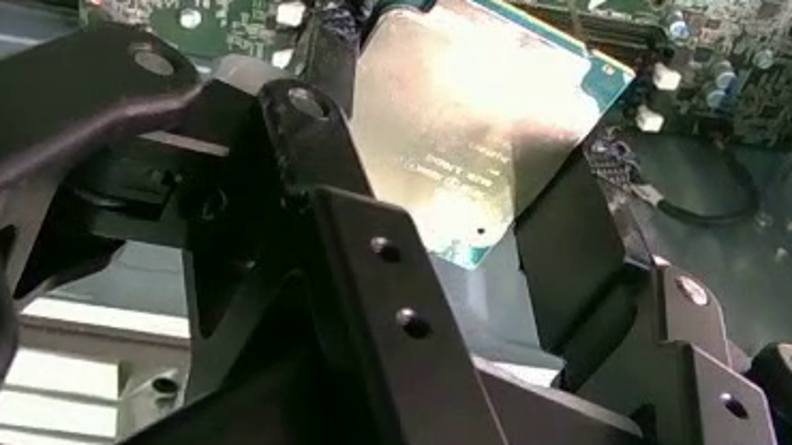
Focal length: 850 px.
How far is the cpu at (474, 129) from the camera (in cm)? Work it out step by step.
True size ≈ 4.0 cm
Edges: (355, 64), (552, 172)
Size in the image = √((552 − 355)² + (172 − 64)²) = 225 px
Depth = focal length × true size ÷ size in the image = 850 × 4.0 ÷ 225 = 15.1 cm
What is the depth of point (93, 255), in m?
0.110
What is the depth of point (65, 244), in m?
0.107
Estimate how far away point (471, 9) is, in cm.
14.3
